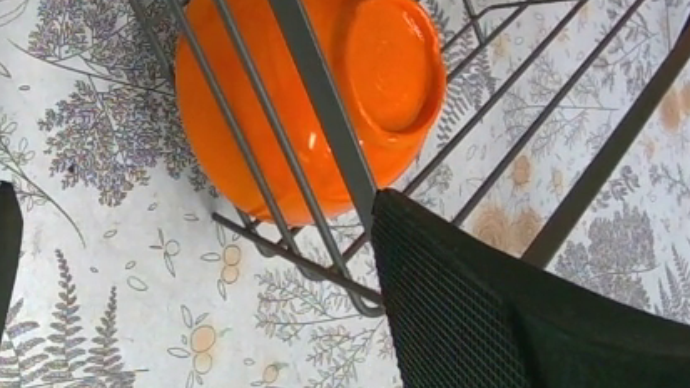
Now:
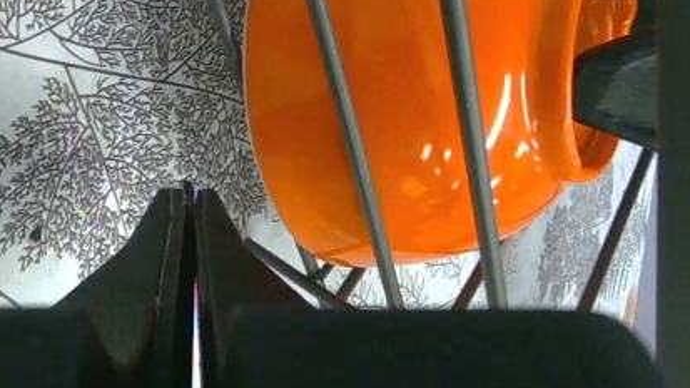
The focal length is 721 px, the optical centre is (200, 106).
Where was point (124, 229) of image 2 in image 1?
[129, 177]
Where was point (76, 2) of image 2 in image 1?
[93, 40]
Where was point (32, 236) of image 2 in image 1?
[69, 169]
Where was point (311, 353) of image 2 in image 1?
on the gripper
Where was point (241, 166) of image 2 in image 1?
hidden
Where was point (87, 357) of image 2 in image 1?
on the gripper
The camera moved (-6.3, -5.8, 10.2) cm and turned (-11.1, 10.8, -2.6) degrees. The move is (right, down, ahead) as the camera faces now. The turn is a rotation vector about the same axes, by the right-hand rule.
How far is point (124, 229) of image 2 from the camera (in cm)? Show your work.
In image 1: (129, 177)
Lens distortion: small
Without the rotation = (129, 177) rotated by (11.1, -10.8, 2.6) degrees = (-13, 30)
Shift in y = 30 - 229 = -199 px
Pixels from centre = 30 - 106 = -76 px
Depth = (focal length * move down - pixels from centre * move ahead) / shift = (721 * (-5.8) - (-76) * 10.2) / (-199) = (-4181.8 - (-775.2)) / (-199) = -3406.6 / (-199) = 17.1 cm
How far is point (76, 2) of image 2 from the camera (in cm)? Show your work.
In image 1: (93, 40)
Lens distortion: small
Without the rotation = (93, 40) rotated by (11.1, -10.8, 2.6) degrees = (-53, -121)
Shift in x = -53 - 76 = -129 px
Pixels from centre = -53 - 200 = -253 px
Depth = (focal length * move right - pixels from centre * move ahead) / shift = (721 * (-6.3) - (-253) * 10.2) / (-129) = (-4542.3 - (-2580.6)) / (-129) = -1961.7 / (-129) = 15.2 cm
